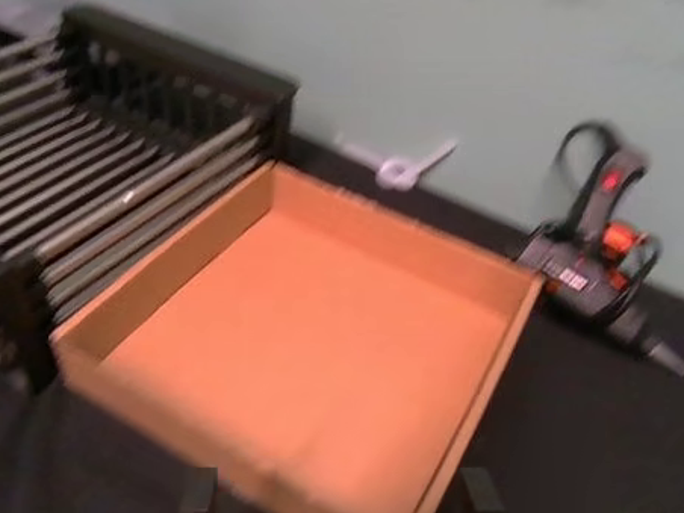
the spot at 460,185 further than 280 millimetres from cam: yes
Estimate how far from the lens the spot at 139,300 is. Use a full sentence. The estimated depth of the spot at 139,300 from the camera is 333 millimetres.
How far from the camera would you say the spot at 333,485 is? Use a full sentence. The spot at 333,485 lies at roughly 283 millimetres from the camera.
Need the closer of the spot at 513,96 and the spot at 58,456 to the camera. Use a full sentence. Looking at the spot at 513,96 and the spot at 58,456, the camera sits closer to the spot at 58,456.
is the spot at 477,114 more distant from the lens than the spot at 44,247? yes
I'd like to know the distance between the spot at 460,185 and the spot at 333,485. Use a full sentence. From the spot at 460,185 to the spot at 333,485 it is 271 millimetres.
